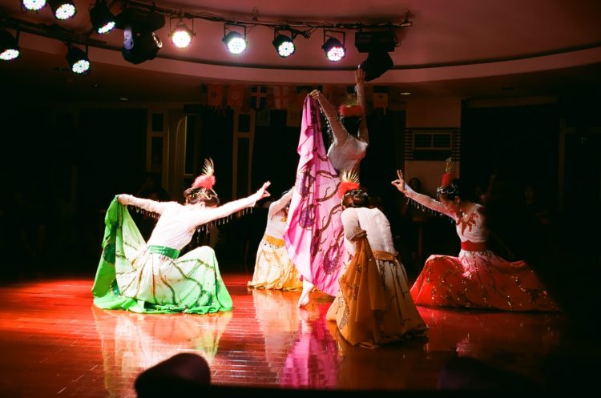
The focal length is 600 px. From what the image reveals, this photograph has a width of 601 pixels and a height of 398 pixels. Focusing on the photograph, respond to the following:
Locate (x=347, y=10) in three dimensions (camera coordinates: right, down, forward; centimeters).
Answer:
(55, -222, 704)

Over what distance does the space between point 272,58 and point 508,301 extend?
4717mm

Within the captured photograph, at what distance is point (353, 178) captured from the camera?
4.98 metres

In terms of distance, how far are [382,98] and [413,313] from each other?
4.92 m

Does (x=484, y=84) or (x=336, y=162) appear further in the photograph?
(x=484, y=84)

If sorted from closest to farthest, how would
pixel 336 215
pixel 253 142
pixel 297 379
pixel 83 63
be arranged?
pixel 297 379
pixel 336 215
pixel 83 63
pixel 253 142

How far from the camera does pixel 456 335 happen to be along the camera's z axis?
4.56 m

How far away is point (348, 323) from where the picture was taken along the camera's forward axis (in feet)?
14.0

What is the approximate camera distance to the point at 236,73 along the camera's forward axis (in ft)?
27.9

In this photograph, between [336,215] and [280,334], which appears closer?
[280,334]

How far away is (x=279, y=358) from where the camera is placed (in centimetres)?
378

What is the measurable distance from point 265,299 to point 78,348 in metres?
2.44

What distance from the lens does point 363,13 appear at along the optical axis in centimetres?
711

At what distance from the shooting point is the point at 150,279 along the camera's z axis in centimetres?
523

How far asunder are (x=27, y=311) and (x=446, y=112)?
23.2ft

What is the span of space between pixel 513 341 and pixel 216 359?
2179mm

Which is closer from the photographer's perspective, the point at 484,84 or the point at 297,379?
the point at 297,379

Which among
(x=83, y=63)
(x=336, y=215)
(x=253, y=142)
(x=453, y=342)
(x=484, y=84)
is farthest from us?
(x=253, y=142)

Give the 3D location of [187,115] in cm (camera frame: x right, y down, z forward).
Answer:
(-206, -152, 1098)

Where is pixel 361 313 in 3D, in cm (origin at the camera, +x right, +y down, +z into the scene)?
(42, 79, 416)

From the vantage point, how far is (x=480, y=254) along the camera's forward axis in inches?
227

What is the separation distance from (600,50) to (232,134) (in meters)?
5.94

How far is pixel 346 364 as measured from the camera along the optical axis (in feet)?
12.1
